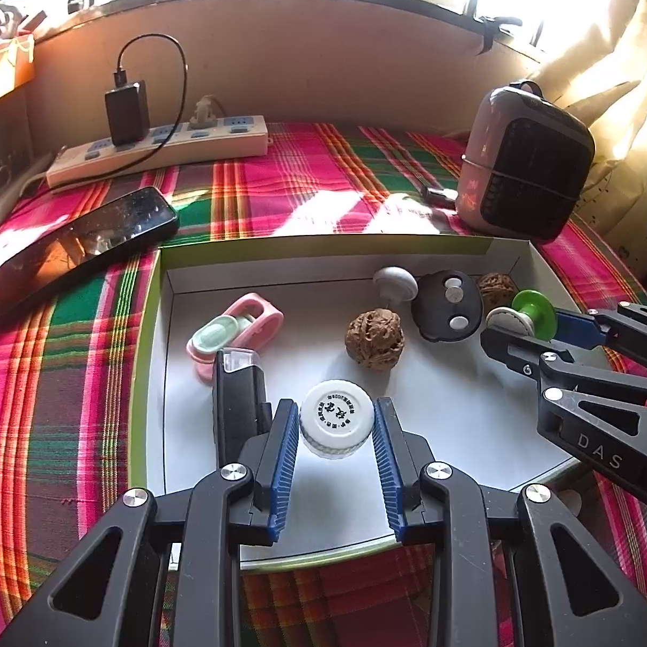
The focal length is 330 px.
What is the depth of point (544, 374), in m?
0.120
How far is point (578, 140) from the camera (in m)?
0.180
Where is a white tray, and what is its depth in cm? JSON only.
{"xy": [516, 260], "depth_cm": 21.6}
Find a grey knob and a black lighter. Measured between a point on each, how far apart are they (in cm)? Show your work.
Grey knob: pixel (396, 281), depth ~ 17.3 cm
Black lighter: pixel (237, 405), depth ~ 11.6 cm
Gap across the image ~ 8.6 cm
Depth gap = 17.3 - 11.6 = 5.7 cm
Distance = sqrt(gap across the image**2 + depth gap**2) = sqrt(8.6**2 + 5.7**2) = 10.3 cm
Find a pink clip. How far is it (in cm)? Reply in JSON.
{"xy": [237, 330], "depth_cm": 14.1}
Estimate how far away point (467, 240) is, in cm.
19.2
